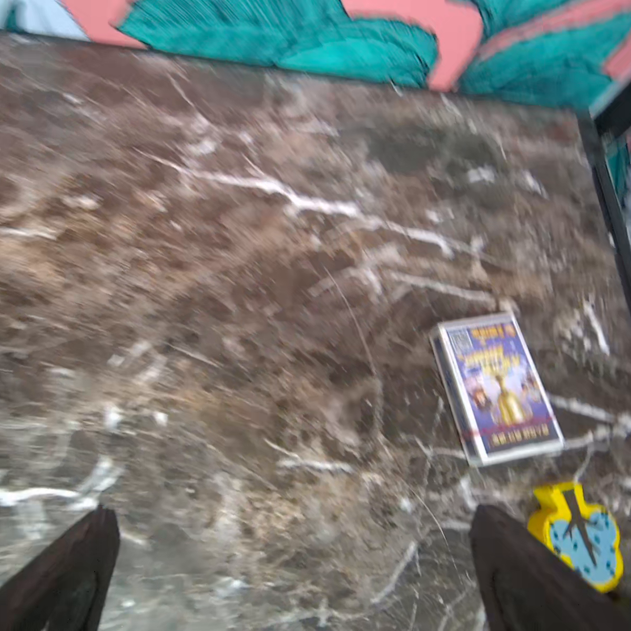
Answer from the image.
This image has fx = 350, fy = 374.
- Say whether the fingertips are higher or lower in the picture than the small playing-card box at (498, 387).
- The fingertips are lower in the picture.
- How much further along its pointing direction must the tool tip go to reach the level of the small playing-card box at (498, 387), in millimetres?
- Roughly 135 millimetres.
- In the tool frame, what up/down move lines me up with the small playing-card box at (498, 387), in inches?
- The gripper should go 2 inches down.
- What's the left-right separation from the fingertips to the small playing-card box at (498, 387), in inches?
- About 6 inches to the right.
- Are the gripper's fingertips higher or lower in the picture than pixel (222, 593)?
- The gripper's fingertips are higher in the picture.
